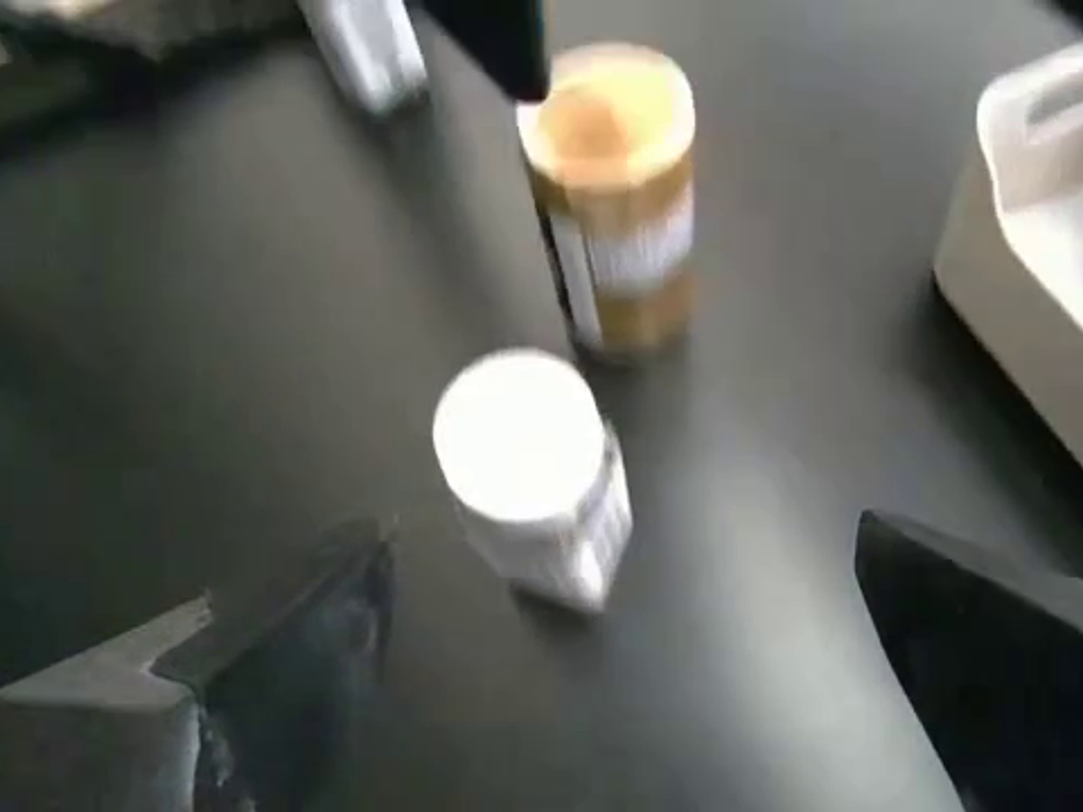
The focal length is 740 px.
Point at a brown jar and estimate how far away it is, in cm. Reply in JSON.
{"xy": [608, 134], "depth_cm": 24.3}
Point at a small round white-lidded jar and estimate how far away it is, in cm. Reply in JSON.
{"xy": [526, 449], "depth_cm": 20.5}
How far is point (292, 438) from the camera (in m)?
0.346
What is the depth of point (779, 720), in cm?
25.9
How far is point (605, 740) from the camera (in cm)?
26.5
